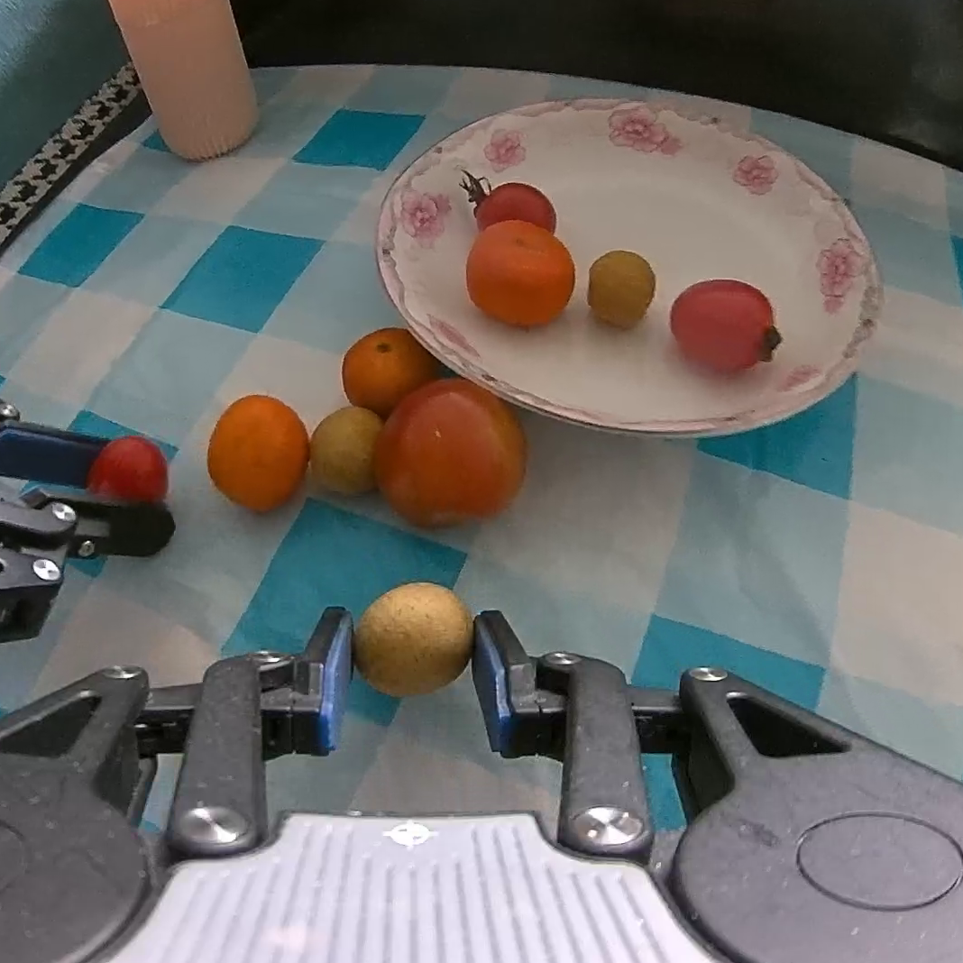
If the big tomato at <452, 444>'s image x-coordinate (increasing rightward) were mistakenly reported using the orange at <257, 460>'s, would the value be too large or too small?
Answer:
too small
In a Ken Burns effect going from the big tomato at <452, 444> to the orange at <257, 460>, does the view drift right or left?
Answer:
left
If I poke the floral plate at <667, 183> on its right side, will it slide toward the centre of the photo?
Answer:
yes
